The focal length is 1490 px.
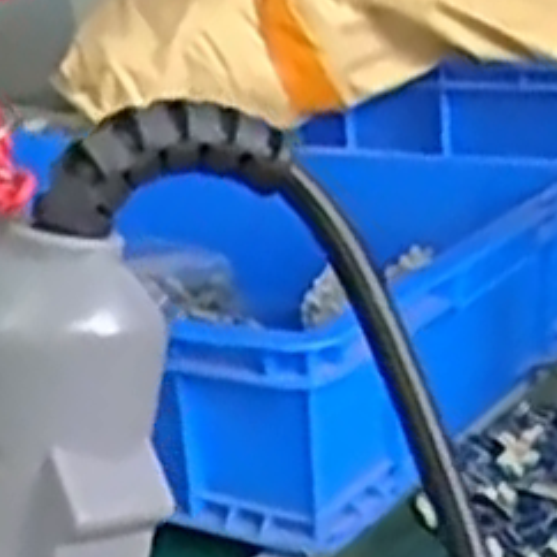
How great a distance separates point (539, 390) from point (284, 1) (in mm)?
581

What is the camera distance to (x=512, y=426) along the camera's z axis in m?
0.864

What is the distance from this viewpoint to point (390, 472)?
782 mm

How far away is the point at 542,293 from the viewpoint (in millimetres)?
941

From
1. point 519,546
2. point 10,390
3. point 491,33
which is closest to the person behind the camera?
point 10,390

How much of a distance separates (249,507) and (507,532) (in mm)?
132

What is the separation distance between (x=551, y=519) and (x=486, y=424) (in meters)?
0.121

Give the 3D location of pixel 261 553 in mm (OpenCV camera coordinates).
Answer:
(-9, 140, 752)

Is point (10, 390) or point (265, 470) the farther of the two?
point (265, 470)

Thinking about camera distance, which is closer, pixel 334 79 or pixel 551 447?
pixel 551 447

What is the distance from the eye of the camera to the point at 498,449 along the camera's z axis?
837 mm

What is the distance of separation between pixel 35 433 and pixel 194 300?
2.754 feet

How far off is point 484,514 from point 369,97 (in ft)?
2.427

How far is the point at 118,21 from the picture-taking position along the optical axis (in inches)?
55.18

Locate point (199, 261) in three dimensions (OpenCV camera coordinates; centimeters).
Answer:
(-5.5, -1.2, 103.7)

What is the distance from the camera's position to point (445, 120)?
1.468 m

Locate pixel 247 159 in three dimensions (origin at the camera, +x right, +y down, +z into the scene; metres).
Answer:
(-0.004, -0.015, 0.193)

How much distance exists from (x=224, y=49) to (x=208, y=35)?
20 mm

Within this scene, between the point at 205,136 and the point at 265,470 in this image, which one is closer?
the point at 205,136

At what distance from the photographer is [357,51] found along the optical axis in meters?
1.436

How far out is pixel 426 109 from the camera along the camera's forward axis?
4.800 ft

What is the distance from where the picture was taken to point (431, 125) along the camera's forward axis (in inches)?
58.48

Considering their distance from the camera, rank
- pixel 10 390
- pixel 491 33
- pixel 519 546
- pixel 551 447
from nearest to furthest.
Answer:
pixel 10 390 → pixel 519 546 → pixel 551 447 → pixel 491 33
